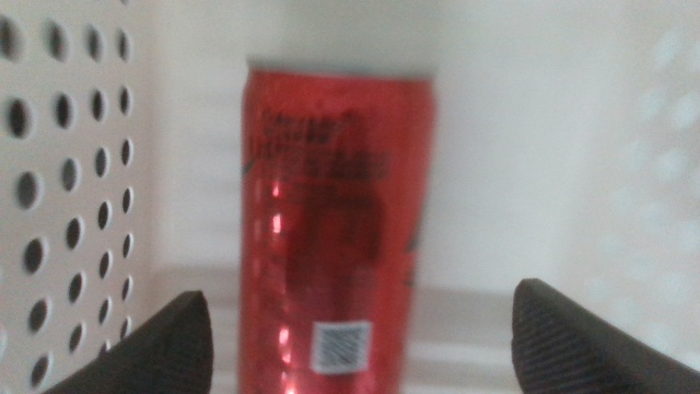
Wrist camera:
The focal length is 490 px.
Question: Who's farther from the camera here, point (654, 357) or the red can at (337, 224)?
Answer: the red can at (337, 224)

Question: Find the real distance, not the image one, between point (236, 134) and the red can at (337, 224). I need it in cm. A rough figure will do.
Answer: 5cm

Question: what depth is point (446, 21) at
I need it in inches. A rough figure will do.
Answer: 7in

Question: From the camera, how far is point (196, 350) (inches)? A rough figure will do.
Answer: 4in

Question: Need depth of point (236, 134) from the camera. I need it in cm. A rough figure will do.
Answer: 18cm

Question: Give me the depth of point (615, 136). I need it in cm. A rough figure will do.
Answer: 19cm

